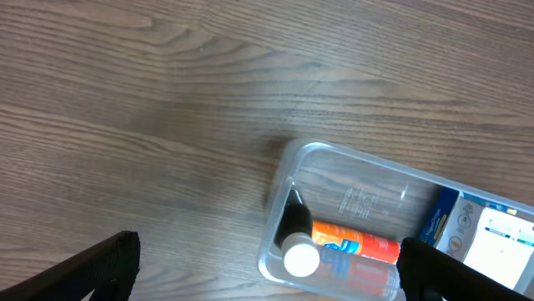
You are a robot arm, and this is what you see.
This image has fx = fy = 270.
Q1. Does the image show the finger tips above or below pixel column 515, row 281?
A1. above

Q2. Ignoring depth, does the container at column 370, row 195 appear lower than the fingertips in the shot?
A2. no

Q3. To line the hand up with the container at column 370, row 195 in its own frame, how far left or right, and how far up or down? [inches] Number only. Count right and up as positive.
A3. (5.0, -5.0)

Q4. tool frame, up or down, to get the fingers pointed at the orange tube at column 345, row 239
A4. down

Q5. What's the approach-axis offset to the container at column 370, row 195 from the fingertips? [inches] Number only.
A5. 8.3

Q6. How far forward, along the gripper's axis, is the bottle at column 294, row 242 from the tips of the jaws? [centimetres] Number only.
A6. 9.8

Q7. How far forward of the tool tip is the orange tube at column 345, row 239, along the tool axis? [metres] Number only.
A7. 0.168

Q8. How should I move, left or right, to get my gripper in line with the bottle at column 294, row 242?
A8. right

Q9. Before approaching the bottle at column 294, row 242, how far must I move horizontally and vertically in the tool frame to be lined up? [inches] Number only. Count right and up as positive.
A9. (0.9, -3.7)

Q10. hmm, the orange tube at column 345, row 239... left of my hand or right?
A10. right

